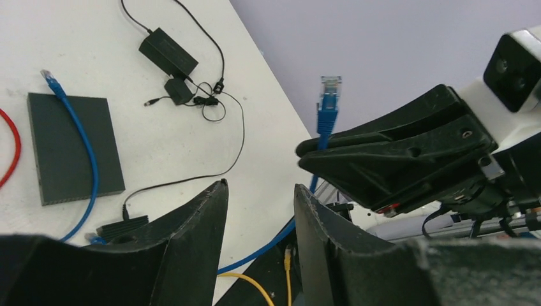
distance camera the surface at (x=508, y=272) 0.031 m
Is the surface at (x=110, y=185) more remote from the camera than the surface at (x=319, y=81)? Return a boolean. false
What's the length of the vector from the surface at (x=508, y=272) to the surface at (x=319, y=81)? 0.850 m
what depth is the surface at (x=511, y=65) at 0.175 m
